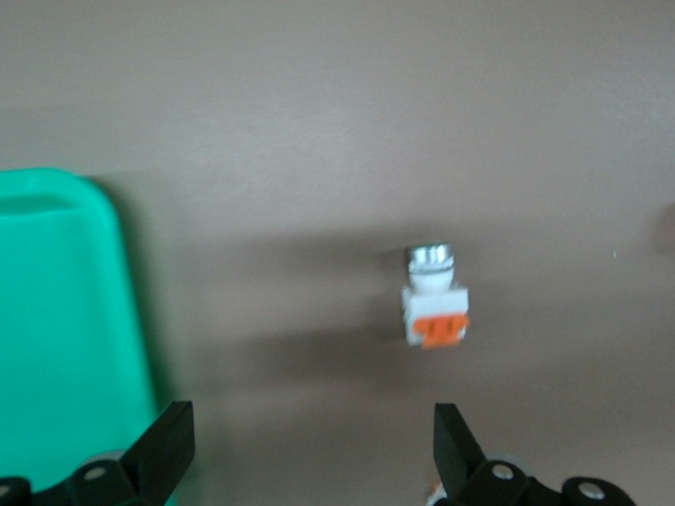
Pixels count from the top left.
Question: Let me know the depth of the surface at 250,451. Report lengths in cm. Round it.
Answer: 30

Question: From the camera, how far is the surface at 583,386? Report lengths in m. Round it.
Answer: 0.30

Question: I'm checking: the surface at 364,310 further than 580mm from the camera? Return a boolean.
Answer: false

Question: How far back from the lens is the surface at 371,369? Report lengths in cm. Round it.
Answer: 29

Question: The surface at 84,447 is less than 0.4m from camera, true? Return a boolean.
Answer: true

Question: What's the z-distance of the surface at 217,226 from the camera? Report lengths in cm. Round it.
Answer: 27

